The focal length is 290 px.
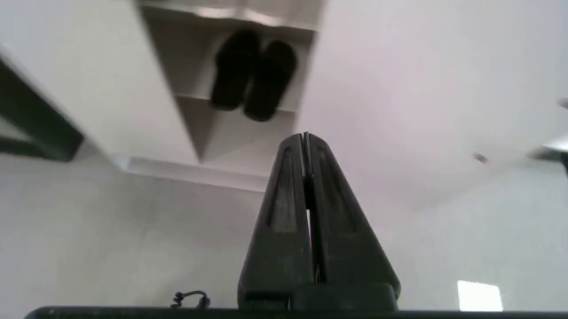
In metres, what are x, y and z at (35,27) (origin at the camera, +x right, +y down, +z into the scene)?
(-0.401, -0.215, 0.473)

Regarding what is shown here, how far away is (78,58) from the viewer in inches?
20.71

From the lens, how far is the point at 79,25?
45.8cm

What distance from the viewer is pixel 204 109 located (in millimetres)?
946

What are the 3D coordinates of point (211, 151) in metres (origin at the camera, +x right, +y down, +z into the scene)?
(-0.220, -0.025, 0.911)

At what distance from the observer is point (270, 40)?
699mm

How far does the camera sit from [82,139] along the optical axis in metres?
1.062

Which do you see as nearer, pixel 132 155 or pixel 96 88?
pixel 96 88

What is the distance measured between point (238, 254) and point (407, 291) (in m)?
0.559

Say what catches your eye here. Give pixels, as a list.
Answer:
- black slippers (253, 73)
- open door (417, 89)

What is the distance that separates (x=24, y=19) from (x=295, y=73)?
48.6cm

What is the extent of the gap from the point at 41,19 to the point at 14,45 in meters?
0.116

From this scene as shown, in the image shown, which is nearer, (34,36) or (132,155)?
(34,36)

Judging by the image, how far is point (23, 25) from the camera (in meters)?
0.470

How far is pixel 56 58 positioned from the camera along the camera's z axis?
535 mm

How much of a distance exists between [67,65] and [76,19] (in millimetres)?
139

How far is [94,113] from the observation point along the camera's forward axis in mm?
700
